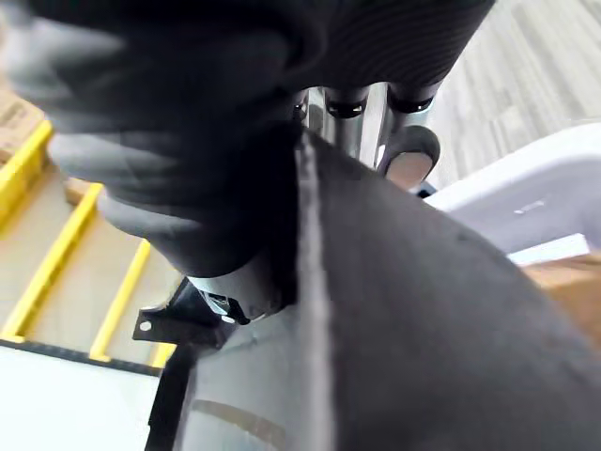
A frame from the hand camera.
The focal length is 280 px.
(1) What depth does the camera see the spot at pixel [489, 86] at? Round it. Spell it out.
Solution: eighty-two centimetres
(2) If I'm looking through this camera, how far away is the spot at pixel [577, 108]? Round it. Spell it out.
Solution: sixty centimetres
(3) How far do you reckon the spot at pixel [445, 283] is from the spot at pixel [489, 86]? Round it. Spell it out.
Solution: one hundred two centimetres
(4) Estimate depth: the spot at pixel [531, 37]. Round it. Spell it out.
Solution: seventy-six centimetres
(5) how much further is the spot at pixel [479, 83] than the spot at pixel [324, 17] from the cam
Round it. Spell it out.
Solution: eighty-one centimetres
